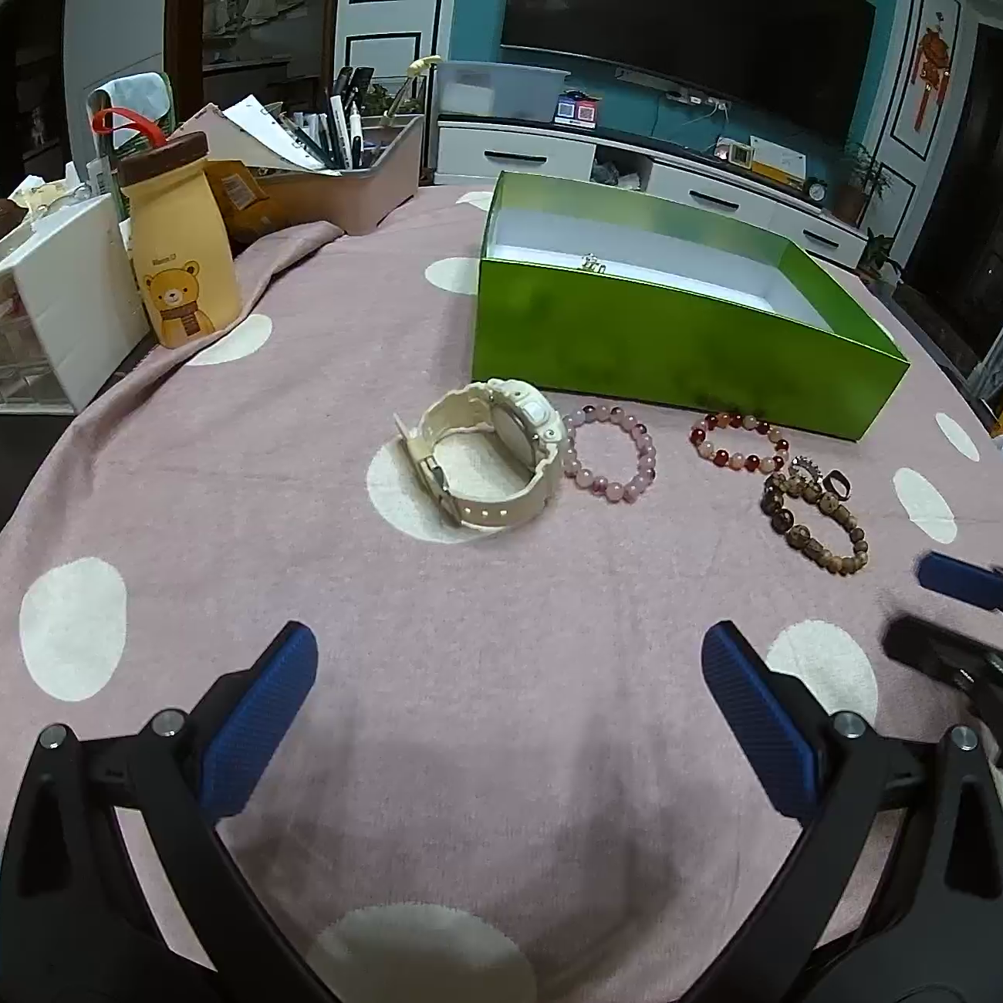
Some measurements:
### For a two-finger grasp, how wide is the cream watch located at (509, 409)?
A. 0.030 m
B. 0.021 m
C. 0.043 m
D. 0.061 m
D

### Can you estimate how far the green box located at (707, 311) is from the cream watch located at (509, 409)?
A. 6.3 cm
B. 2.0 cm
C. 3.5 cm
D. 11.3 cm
D

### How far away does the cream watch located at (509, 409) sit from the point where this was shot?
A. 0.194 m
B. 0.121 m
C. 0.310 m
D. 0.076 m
A

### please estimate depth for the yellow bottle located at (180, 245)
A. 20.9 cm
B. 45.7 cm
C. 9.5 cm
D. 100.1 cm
A

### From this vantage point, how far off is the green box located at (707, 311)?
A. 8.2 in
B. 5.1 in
A

